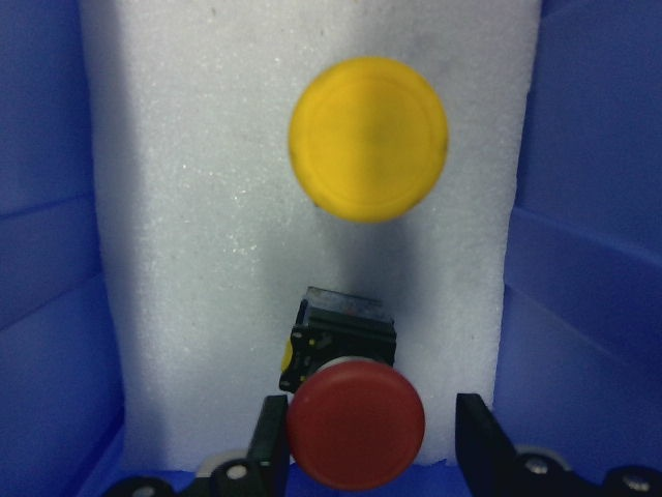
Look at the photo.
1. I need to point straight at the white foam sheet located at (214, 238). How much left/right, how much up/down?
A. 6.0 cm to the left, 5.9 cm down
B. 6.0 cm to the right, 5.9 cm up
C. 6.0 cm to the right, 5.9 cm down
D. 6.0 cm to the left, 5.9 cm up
D. 6.0 cm to the left, 5.9 cm up
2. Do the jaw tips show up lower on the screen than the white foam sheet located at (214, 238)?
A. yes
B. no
A. yes
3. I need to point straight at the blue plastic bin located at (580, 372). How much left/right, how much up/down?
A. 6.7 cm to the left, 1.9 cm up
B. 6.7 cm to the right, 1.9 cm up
B. 6.7 cm to the right, 1.9 cm up
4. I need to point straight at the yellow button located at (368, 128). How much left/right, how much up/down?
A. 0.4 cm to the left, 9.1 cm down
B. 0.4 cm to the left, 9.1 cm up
B. 0.4 cm to the left, 9.1 cm up
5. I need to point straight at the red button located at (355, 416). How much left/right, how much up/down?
0.6 cm to the left, 1.4 cm up
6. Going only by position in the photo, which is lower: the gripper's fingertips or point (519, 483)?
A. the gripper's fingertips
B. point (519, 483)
B. point (519, 483)
